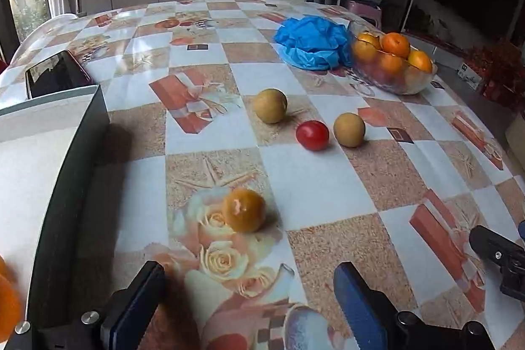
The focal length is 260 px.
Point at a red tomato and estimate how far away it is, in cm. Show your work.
Position in the image: (312, 135)
Endpoints: (310, 120), (314, 152)
Span in pixels = √((314 − 310)² + (152 − 120)²) = 32 px
Physical span ≈ 2.2 cm
Depth = focal length × physical span ÷ span in pixels = 260 × 2.2 ÷ 32 = 17.9 cm
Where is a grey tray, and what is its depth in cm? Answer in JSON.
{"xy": [72, 176], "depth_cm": 12.0}
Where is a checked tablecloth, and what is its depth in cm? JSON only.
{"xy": [314, 180], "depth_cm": 16.3}
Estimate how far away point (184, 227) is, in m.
0.136
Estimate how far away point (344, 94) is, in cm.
23.7
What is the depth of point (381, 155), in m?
0.186
